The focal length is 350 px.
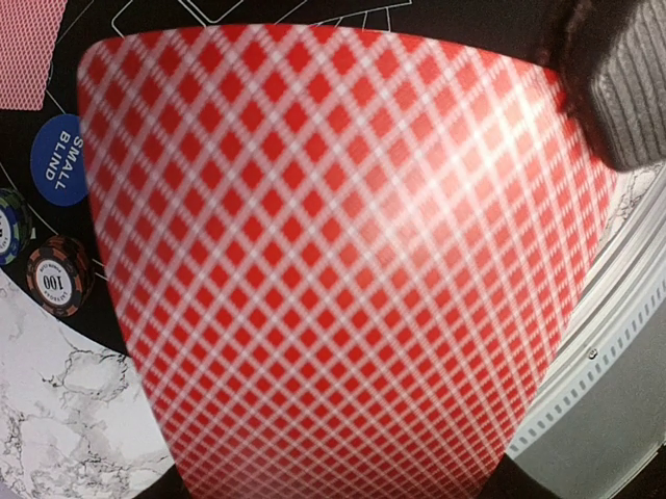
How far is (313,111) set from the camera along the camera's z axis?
0.03 m

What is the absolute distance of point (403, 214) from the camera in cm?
3.4

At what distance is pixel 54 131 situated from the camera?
13.3cm

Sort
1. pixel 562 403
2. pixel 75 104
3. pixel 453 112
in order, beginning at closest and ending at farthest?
pixel 453 112 → pixel 75 104 → pixel 562 403

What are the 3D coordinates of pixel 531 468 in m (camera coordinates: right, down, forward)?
(0.202, 0.223, 0.286)

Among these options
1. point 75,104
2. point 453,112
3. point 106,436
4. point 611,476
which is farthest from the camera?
point 611,476

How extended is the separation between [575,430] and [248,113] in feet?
1.33

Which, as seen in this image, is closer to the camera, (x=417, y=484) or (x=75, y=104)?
(x=417, y=484)

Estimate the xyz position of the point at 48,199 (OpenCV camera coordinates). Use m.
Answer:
(-0.156, -0.031, 0.142)

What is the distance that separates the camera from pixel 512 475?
57mm

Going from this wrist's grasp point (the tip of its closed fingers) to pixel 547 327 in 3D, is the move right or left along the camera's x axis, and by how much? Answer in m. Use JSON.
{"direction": "right", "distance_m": 0.029}

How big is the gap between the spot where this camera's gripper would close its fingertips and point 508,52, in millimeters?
200

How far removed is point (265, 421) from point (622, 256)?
290mm

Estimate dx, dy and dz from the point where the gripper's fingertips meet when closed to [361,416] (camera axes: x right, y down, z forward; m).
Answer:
(0.002, -0.030, -0.045)

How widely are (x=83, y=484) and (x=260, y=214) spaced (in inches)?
14.39

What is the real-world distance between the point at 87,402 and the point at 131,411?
0.120 ft

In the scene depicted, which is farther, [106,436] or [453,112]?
[106,436]

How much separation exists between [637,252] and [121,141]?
1.072 feet

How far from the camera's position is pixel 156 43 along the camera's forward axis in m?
0.03

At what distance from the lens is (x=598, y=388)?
0.26 metres

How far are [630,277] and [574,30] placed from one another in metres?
0.30

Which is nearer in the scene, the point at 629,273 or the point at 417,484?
the point at 417,484

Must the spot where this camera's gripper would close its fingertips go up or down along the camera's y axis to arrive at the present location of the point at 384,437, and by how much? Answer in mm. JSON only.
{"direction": "up", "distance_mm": 25}

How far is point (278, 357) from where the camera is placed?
4.3 centimetres

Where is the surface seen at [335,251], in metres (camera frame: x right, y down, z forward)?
(0.000, -0.001, 0.037)

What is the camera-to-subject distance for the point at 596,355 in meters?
0.24

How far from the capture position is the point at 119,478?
21.8cm
